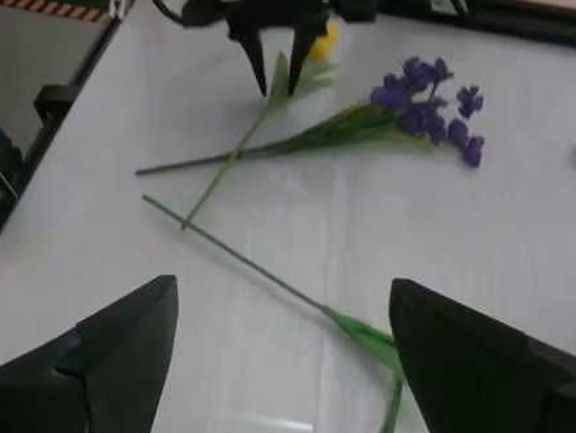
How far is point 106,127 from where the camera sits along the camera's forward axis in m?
0.41

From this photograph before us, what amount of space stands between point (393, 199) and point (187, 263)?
0.687 feet

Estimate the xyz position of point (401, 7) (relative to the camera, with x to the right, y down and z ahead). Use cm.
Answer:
(15.4, -28.7, 59.6)

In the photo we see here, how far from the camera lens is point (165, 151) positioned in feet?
1.33

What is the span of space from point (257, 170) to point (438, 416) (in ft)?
1.12

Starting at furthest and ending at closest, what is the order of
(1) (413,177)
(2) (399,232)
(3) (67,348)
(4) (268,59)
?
(4) (268,59)
(1) (413,177)
(2) (399,232)
(3) (67,348)

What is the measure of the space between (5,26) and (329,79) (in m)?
1.84

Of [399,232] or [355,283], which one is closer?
[355,283]

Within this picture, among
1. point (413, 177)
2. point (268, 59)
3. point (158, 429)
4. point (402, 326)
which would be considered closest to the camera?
point (402, 326)

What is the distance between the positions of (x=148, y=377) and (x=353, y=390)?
26.9 cm

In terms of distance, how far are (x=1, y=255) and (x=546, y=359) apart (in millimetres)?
367

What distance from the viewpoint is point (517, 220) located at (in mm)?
437

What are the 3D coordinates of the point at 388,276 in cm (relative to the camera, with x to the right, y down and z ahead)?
(8.6, 5.2, 37.6)

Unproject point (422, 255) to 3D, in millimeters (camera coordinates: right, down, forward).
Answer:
(120, 35, 395)

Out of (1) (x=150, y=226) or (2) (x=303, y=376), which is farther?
(1) (x=150, y=226)

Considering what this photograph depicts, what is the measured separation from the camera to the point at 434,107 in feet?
1.51

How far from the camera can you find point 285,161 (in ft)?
1.39

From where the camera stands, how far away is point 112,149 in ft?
1.29

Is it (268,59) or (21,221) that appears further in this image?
(268,59)

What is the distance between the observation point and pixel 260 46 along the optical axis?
0.41 meters

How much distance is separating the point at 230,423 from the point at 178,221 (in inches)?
6.62

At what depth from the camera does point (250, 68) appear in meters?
0.49

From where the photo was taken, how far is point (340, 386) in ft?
1.05
